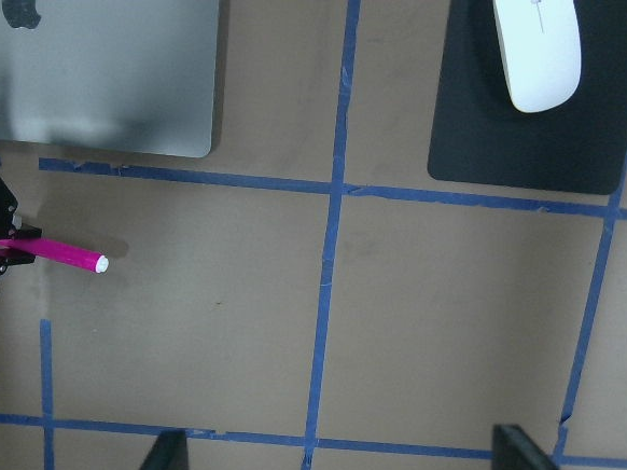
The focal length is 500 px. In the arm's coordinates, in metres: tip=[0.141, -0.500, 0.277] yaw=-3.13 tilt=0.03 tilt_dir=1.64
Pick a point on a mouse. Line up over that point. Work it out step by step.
Mouse: pixel (537, 49)
Where the gripper would land: (313, 277)
Error right in the image: about 0.171 m
Error up in the image: about 0.179 m
Image right, in the arm's axes = (cos(yaw), sin(yaw)) = (cos(-3.13), sin(-3.13)) = (-1.000, -0.012)
Image up, in the arm's axes = (-sin(yaw), cos(yaw)) = (0.012, -1.000)
Move = error right * image right + error up * image up = 0.171 * (-1.000, -0.012) + 0.179 * (0.012, -1.000) = (-0.169, -0.181) m
Goal = tip + move = (0.141, -0.500) + (-0.169, -0.181) = (-0.028, -0.681) m
Distance to move = sqrt((-0.169)^2 + (-0.181)^2) = 0.248 m
Lined up to begin with (within 0.02 m)? 0.248 >= 0.02, so no
